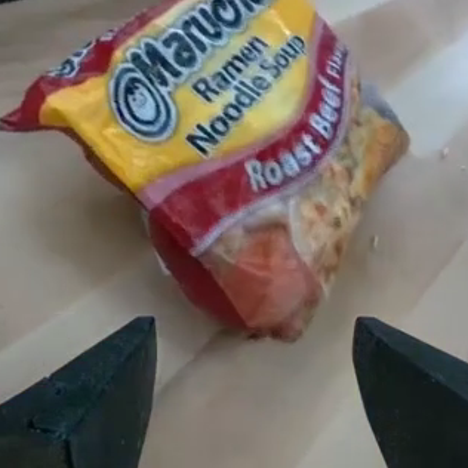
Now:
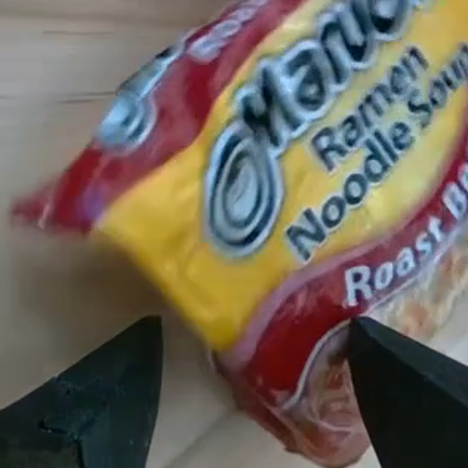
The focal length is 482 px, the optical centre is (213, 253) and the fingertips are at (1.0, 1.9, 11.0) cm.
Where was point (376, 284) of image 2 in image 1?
[269, 179]
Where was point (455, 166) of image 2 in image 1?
[313, 103]
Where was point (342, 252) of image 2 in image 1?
[235, 153]
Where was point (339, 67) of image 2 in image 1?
[201, 44]
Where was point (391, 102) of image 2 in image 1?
[247, 65]
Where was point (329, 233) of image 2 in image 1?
[220, 139]
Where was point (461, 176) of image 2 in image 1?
[321, 110]
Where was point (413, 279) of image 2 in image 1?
[305, 181]
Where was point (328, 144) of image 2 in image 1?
[205, 88]
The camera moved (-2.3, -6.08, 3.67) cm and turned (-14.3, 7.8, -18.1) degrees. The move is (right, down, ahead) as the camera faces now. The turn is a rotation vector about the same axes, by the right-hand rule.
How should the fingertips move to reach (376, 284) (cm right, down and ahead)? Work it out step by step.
Match in image 1: (269, 179)
Lens distortion: small
Corrected for the turn = (269, 179) rotated by (14.3, -7.8, 18.1) degrees = (247, 64)
Shift in y = 64 - 284 = -220 px
Pixels from centre = 64 - 253 = -189 px
Depth = (focal length * move down - pixels from centre * move ahead) / shift = (482 * (-6.08) - (-189) * 3.67) / (-220) = (-2930.56 - (-693.63)) / (-220) = -2236.93 / (-220) = 10.2 cm
Right of the camera = (x - centre x) * depth / focal length = (376 - 213) * 10.2 / 482 = 3.4 cm
Down from the camera = (y - centre y) * depth / focal length = (284 - 253) * 10.2 / 482 = 0.7 cm
From the fingertips = (right, down, depth) - fingertips = (3.4, 0.7, 10.2) - (1.0, 1.9, 11.0) = (2.4, -1.2, -0.8) cm
Would the fingertips close on that exact spot? maybe
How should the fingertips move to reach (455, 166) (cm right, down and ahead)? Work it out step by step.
Match in image 1: (313, 103)
Lens distortion: small
Corrected for the turn = (313, 103) rotated by (14.3, -7.8, 18.1) degrees = (318, -2)
Shift in y = -2 - 166 = -168 px
Pixels from centre = -2 - 253 = -255 px
Depth = (focal length * move down - pixels from centre * move ahead) / shift = (482 * (-6.08) - (-255) * 3.67) / (-168) = (-2930.56 - (-935.85)) / (-168) = -1994.71 / (-168) = 11.9 cm
Right of the camera = (x - centre x) * depth / focal length = (455 - 213) * 11.9 / 482 = 6.0 cm
Down from the camera = (y - centre y) * depth / focal length = (166 - 253) * 11.9 / 482 = -2.1 cm
From the fingertips = (right, down, depth) - fingertips = (6.0, -2.1, 11.9) - (1.0, 1.9, 11.0) = (5.0, -4.0, 0.9) cm
Would the fingertips close on that exact spot? no
